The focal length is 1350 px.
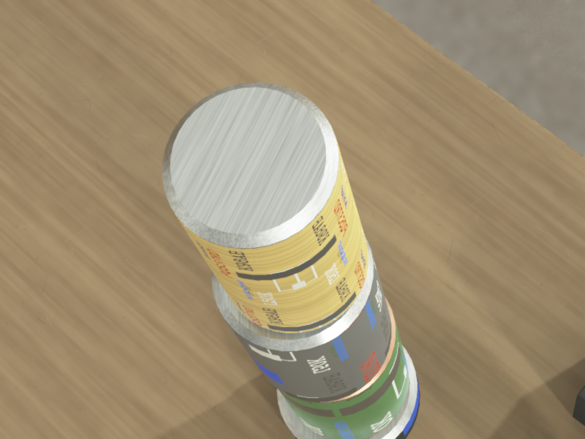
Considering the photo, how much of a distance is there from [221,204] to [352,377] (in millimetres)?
202

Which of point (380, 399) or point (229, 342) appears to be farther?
point (229, 342)

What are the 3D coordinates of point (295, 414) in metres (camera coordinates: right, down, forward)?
(0.002, 0.117, 0.807)

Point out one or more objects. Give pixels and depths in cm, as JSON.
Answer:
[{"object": "can", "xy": [268, 205], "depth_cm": 48.4}]

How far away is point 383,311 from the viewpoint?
65.1 cm

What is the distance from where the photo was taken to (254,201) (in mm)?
486

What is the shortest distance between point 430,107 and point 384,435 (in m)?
0.23

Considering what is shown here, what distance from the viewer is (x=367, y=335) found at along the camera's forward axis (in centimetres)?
63.0

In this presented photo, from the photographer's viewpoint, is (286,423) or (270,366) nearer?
(270,366)

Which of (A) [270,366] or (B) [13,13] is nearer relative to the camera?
(A) [270,366]

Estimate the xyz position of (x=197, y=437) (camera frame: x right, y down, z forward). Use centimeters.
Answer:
(-6.0, 13.7, 84.7)

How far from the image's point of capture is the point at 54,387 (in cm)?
87.2

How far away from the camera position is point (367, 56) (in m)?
0.92

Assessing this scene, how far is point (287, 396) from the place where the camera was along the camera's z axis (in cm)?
72.2

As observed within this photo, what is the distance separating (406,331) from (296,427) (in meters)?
0.10

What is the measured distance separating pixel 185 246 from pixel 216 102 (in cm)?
39.8

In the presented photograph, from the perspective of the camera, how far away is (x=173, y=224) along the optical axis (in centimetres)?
90.0

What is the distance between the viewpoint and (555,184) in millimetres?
870
